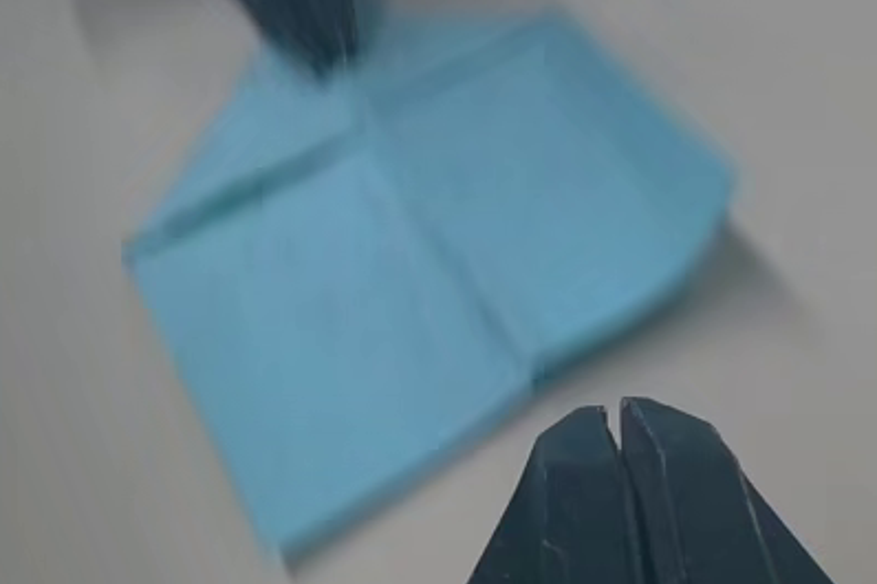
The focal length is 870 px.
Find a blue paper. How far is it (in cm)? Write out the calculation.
Location: (391, 243)
Edge pixels: (185, 381), (616, 64)
Span in the image = √((616 - 185)² + (381 - 64)²) = 535 px
True span ≈ 10.6 cm
Distance = focal length · true span / span in the image = 870 · 10.6 / 535 = 17.2 cm
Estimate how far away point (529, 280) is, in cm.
15.1
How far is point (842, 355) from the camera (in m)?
0.136
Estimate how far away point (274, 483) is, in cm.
13.7
